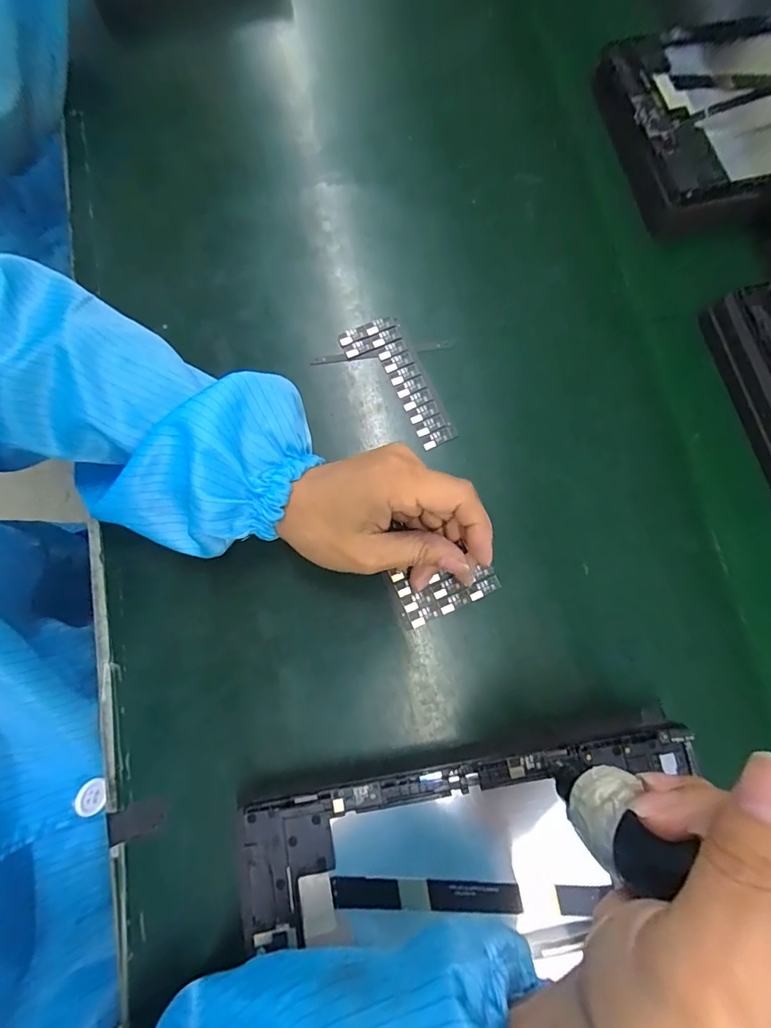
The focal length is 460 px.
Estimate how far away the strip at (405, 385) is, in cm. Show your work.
Edges: (363, 324), (434, 448)
Actual span: about 9.8 cm
Apparent span = sqrt((434 - 363)^2 + (448 - 324)^2) = 143 px
Depth = focal length * actual span / apparent span = 460 * 9.8 / 143 = 31.5 cm
